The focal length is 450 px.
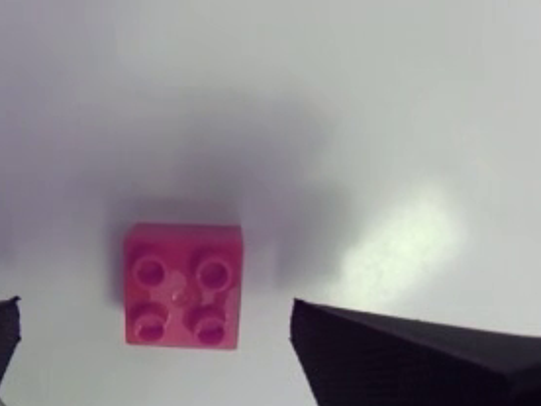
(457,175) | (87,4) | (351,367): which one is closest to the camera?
(351,367)

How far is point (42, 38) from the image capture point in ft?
0.384

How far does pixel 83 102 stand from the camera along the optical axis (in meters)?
0.122

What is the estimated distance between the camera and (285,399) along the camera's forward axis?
0.147 metres

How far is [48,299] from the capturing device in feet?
0.430

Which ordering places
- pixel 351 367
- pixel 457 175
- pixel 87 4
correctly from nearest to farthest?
1. pixel 351 367
2. pixel 87 4
3. pixel 457 175

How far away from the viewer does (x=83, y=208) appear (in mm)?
128

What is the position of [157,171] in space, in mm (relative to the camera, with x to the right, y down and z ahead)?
(-33, -9, 128)

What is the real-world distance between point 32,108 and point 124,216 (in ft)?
0.147

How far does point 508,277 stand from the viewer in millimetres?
149

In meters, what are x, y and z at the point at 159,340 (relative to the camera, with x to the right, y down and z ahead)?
(-0.030, 0.039, 0.120)

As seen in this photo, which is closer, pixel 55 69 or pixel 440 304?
pixel 55 69

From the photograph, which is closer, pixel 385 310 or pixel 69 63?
pixel 69 63

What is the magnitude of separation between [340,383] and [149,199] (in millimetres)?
77

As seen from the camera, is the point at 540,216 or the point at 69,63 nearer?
the point at 69,63

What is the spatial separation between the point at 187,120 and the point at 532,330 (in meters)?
0.156

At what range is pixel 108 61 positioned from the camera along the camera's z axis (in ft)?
0.397

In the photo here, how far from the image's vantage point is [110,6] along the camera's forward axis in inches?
4.65

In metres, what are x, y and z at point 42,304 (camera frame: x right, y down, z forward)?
(-0.074, 0.035, 0.131)

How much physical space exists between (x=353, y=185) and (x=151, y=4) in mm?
81

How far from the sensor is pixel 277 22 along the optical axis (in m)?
0.125

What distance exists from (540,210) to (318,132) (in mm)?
93
